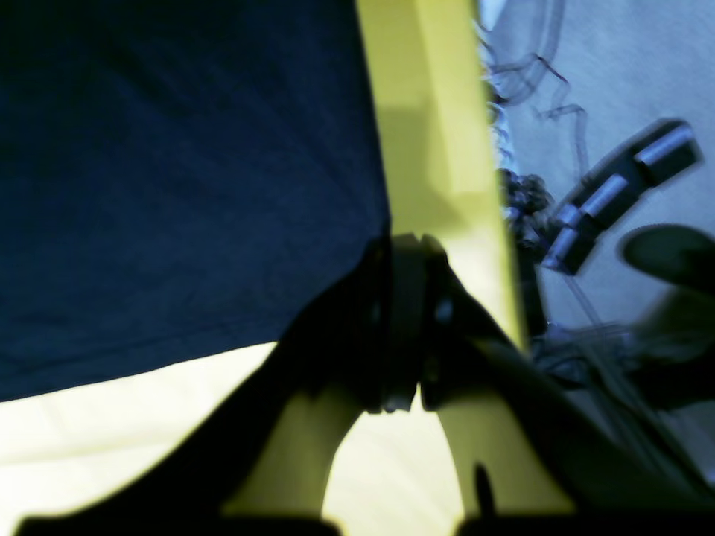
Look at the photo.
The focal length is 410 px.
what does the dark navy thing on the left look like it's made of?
It looks like soft woven fabric.
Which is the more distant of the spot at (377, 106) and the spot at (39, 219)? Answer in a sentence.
The spot at (39, 219) is the more distant one.
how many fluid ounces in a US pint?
There are 16 US fluid ounces in a US pint.
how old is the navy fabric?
Can't tell its age from a photo.
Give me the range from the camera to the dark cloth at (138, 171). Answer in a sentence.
It's roughly 19.5 centimeters from the lens.
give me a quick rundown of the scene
A dark navy cloth lies over a pale cream surface, with the black gripper fingers reaching in from the bottom near its corner. On the right, past a yellowish edge, there's a blurry grey area with some dark objects and thin wires.
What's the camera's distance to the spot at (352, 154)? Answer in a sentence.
The spot at (352, 154) sits about 17.8 centimeters away.
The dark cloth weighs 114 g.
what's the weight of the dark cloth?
The dark cloth weighs 114 g.
